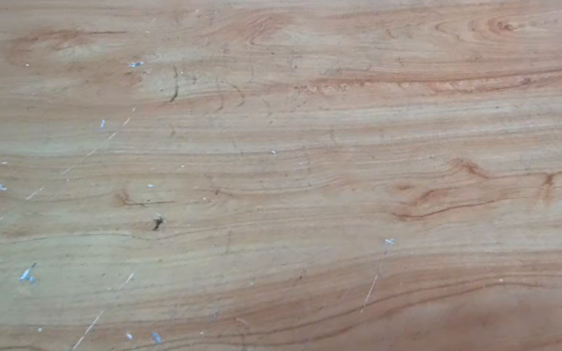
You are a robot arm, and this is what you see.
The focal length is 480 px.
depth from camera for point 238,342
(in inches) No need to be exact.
about 8in
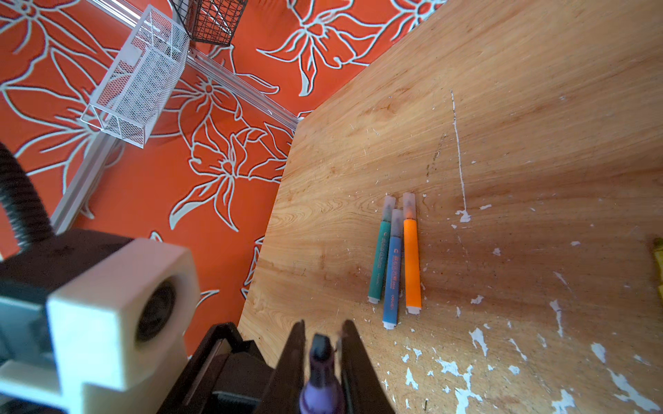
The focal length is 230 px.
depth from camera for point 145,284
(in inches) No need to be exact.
about 3in
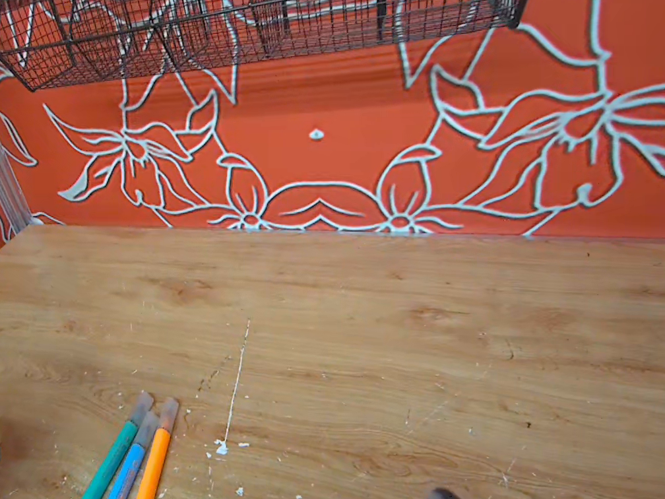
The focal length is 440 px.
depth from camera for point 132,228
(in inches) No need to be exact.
about 29in
